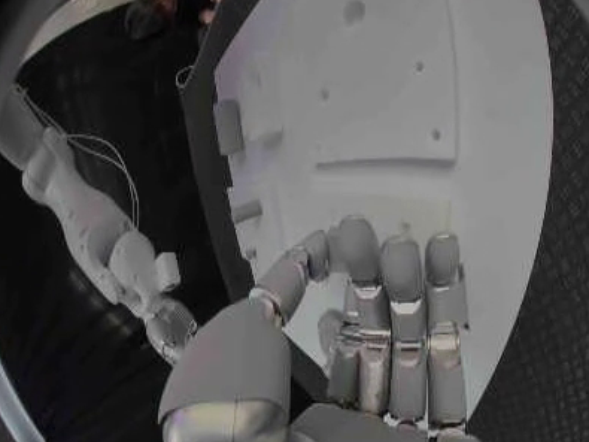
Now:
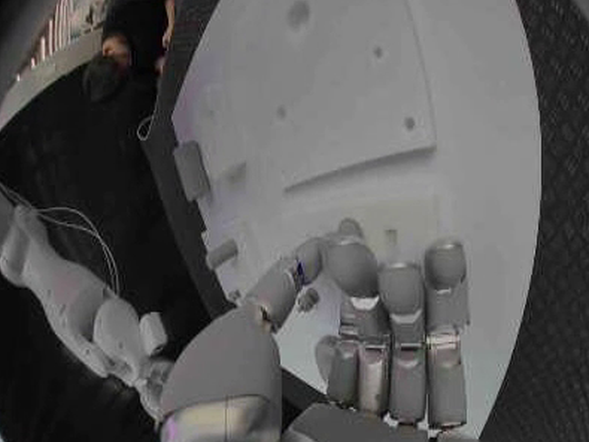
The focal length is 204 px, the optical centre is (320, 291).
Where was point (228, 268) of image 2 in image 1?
[250, 226]
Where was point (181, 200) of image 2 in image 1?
[212, 153]
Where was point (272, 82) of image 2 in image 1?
[318, 65]
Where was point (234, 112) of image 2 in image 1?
[279, 83]
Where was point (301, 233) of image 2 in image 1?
[325, 208]
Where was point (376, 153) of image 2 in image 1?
[403, 153]
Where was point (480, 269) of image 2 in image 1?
[480, 281]
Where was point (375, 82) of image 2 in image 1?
[411, 91]
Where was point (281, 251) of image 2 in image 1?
[303, 221]
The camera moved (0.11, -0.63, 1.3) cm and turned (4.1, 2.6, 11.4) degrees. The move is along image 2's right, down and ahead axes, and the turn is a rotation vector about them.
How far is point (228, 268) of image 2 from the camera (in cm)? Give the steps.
Match in image 1: (250, 226)
Lens distortion: too large to triangulate
Depth by eye ≈ 25.3 cm
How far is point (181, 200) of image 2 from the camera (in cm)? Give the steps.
Match in image 1: (212, 153)
Lens distortion: too large to triangulate
Depth by eye ≈ 31.8 cm
